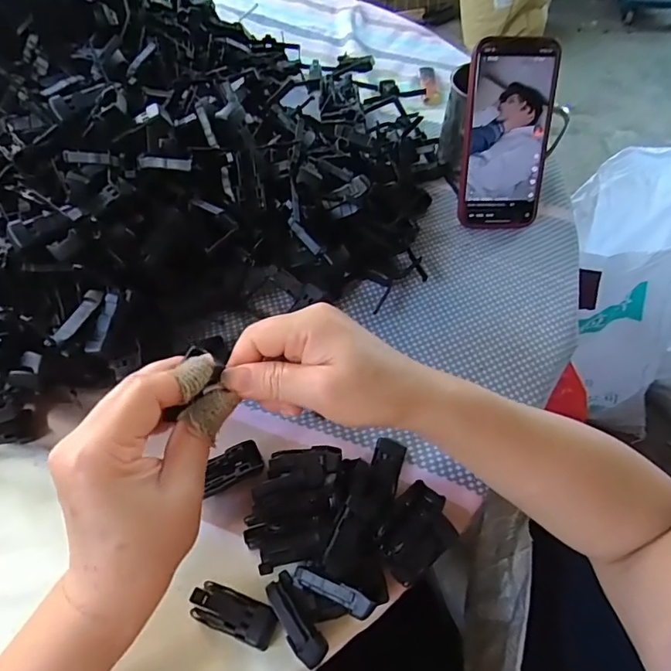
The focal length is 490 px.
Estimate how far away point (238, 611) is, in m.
0.26
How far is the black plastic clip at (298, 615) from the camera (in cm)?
26.4
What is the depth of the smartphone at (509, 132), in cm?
44.7
